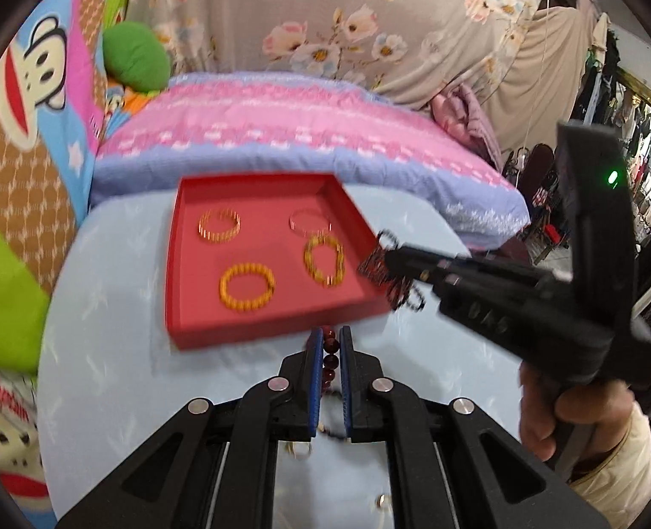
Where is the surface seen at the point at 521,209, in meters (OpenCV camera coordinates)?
(0.704, -0.201, 0.734)

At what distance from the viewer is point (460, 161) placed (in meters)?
0.754

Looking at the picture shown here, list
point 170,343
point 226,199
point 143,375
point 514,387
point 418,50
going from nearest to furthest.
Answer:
point 143,375
point 170,343
point 514,387
point 226,199
point 418,50

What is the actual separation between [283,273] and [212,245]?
0.332ft

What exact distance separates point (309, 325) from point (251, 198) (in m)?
0.233

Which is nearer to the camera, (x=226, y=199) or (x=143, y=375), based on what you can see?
(x=143, y=375)

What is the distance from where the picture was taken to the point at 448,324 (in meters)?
0.312

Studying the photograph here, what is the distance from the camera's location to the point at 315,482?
6.53 inches

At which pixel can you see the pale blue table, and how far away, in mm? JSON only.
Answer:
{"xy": [117, 372], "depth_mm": 179}

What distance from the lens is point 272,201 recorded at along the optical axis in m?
0.397

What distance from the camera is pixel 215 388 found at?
204mm

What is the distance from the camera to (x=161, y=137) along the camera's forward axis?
16.10 inches

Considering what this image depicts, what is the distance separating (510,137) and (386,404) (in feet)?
5.209

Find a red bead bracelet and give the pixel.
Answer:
[330,355]

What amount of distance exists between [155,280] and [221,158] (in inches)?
10.02

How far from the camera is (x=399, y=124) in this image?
834mm

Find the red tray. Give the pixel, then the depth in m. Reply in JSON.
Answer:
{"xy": [262, 329], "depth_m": 0.228}

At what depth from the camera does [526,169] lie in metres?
1.101

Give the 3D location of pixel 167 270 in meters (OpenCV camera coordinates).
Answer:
(-0.151, 0.005, 0.219)
